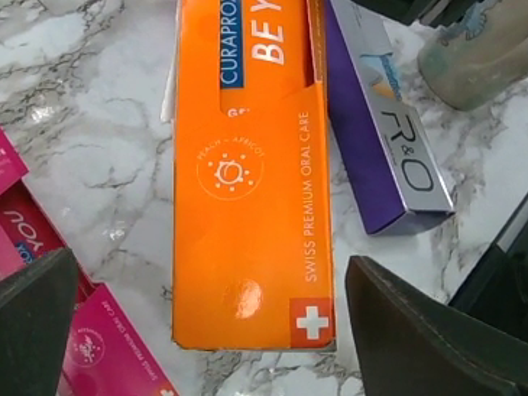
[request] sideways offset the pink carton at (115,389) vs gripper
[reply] 4.3cm left
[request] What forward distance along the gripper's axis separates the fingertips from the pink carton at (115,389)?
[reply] 0.9cm
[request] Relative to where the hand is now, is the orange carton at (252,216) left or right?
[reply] right
